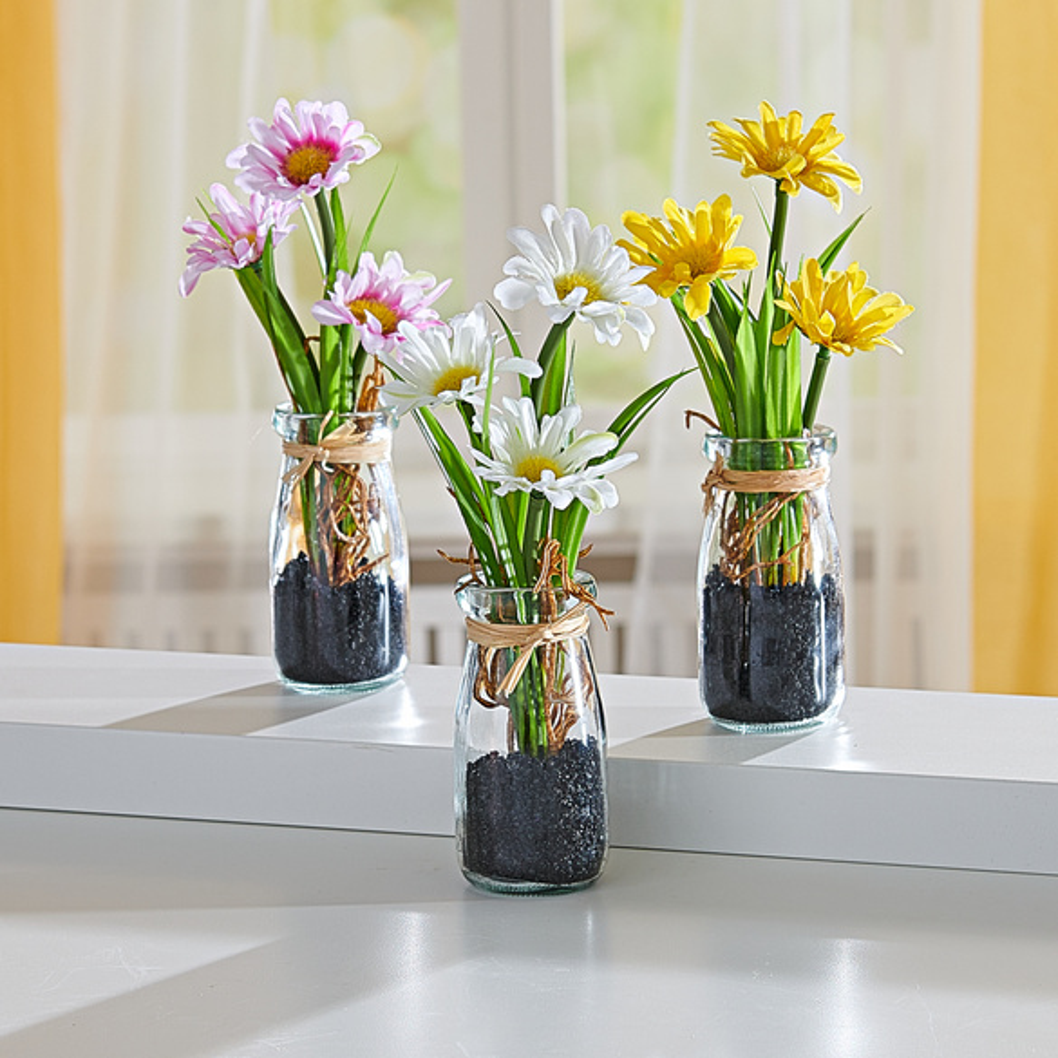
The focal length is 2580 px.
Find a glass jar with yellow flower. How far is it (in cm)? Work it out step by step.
Pixel: (767, 424)
Edge pixels: (762, 103), (773, 727)
Apparent size = √((773 - 762)² + (727 - 103)²) = 624 px
Actual size ≈ 22.1 cm
Distance = focal length · actual size / apparent size = 2580 · 22.1 / 624 = 91.4 cm
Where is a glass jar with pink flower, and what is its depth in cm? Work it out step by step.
Pixel: (322, 393)
Edge pixels: (295, 105), (355, 686)
Apparent size = √((355 - 295)² + (686 - 105)²) = 584 px
Actual size ≈ 21.9 cm
Distance = focal length · actual size / apparent size = 2580 · 21.9 / 584 = 96.7 cm
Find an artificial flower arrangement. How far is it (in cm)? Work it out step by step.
Pixel: (527, 548)
Edge pixels: (527, 890), (548, 207)
Apparent size = √((548 - 527)² + (890 - 207)²) = 683 px
Actual size ≈ 22.7 cm
Distance = focal length · actual size / apparent size = 2580 · 22.7 / 683 = 85.7 cm
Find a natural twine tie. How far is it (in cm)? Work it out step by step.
Pixel: (525, 641)
Edge pixels: (485, 653), (588, 619)
Apparent size = √((588 - 485)² + (653 - 619)²) = 108 px
Actual size ≈ 3.6 cm
Distance = focal length · actual size / apparent size = 2580 · 3.6 / 108 = 86.0 cm
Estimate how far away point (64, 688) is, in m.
1.021
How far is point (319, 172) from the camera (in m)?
0.916
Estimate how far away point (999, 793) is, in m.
0.878
